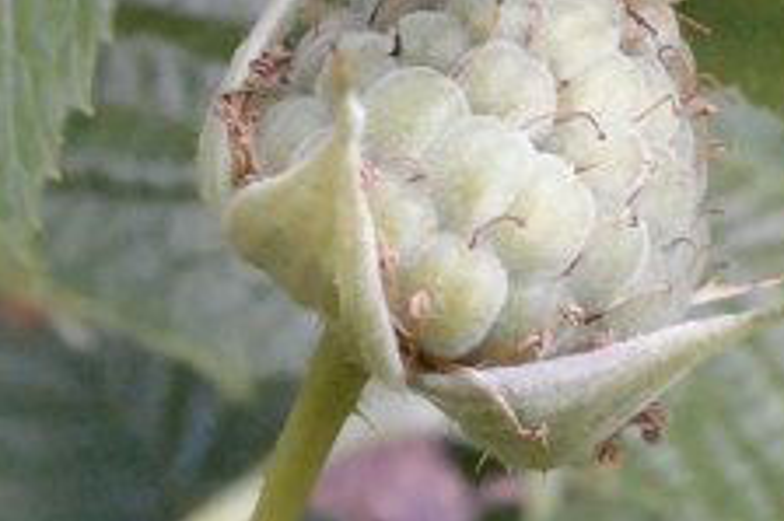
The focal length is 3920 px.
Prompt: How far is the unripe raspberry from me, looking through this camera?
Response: Approximately 4.4 in

